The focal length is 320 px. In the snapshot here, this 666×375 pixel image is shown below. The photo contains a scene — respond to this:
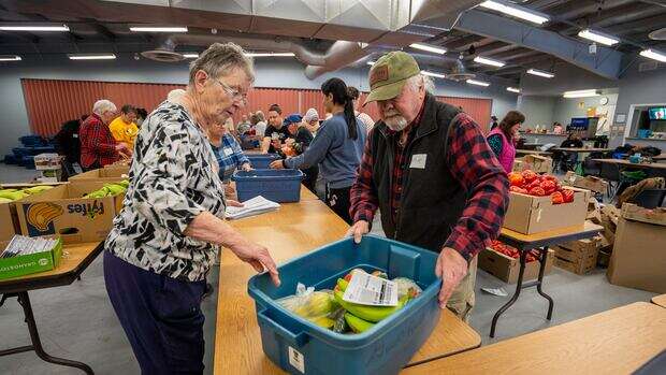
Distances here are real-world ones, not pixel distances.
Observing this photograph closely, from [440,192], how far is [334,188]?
1595mm

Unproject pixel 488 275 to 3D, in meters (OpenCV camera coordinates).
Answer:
(1.61, 0.91, 3.35)

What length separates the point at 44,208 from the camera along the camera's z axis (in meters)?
1.61

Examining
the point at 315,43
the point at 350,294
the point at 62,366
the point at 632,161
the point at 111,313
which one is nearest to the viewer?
the point at 350,294

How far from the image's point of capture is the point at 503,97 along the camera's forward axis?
16156 mm

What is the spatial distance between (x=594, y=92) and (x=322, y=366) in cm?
1533

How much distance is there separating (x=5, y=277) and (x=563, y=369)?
206cm

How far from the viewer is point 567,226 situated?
8.02 ft

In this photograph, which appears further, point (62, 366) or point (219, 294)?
point (62, 366)

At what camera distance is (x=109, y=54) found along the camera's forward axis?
919 cm

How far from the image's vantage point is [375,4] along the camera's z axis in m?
5.36

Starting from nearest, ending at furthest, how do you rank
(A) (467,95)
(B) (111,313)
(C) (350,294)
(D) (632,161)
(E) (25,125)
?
(C) (350,294)
(B) (111,313)
(D) (632,161)
(E) (25,125)
(A) (467,95)

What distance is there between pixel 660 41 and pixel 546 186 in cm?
1062

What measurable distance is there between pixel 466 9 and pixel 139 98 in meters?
10.7

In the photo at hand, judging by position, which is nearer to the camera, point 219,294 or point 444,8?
point 219,294

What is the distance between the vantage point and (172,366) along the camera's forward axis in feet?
3.71

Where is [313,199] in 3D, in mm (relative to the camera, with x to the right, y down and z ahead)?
(-170, 101, 2770)

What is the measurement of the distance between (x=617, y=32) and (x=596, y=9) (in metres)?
2.50

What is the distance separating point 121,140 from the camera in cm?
540

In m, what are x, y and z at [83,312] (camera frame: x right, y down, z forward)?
(-2.03, 1.01, 2.63)

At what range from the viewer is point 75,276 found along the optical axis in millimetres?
1466

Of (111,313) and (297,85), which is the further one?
(297,85)

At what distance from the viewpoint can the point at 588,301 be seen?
2926 millimetres
